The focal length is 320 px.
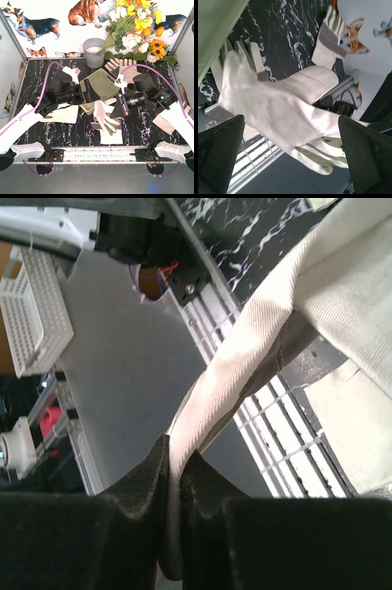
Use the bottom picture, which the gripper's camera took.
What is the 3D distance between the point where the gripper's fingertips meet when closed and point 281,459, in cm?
29.9

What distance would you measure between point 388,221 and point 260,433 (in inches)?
13.11

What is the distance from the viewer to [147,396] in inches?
23.39

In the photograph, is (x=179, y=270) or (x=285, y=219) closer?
(x=285, y=219)

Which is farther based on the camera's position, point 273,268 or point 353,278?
point 273,268

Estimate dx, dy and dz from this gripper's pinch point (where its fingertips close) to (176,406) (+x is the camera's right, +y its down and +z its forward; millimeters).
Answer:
(-25, 0, 395)

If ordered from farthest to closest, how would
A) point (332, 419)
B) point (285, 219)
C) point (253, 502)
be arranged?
point (285, 219), point (332, 419), point (253, 502)

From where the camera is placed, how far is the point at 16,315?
903 millimetres

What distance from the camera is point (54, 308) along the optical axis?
0.772 metres

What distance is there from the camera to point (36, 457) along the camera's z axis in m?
0.933

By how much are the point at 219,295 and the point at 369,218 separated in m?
0.362

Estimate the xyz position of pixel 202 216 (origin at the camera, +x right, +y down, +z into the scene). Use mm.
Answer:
(10, -269, 485)

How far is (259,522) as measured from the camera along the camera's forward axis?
3.2 cm

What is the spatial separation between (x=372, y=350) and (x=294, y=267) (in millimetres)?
41

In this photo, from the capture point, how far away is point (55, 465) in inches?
115.60

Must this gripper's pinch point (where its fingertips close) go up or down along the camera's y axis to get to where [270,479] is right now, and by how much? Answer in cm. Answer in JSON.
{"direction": "down", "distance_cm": 9.2}

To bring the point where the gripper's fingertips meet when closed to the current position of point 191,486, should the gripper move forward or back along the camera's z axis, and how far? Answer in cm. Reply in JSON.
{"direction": "back", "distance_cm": 6.4}

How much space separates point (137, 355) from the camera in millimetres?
610

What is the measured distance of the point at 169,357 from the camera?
21.66 inches

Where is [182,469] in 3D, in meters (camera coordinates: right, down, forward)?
(-0.004, 0.024, 0.100)

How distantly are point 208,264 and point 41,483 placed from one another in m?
3.235

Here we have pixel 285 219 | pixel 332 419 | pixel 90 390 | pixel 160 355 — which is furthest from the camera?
pixel 90 390

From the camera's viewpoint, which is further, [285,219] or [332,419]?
[285,219]

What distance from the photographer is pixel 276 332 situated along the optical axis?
4.69 inches

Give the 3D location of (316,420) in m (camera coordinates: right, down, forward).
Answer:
(0.142, 0.031, 0.384)

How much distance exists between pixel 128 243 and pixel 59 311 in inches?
16.95
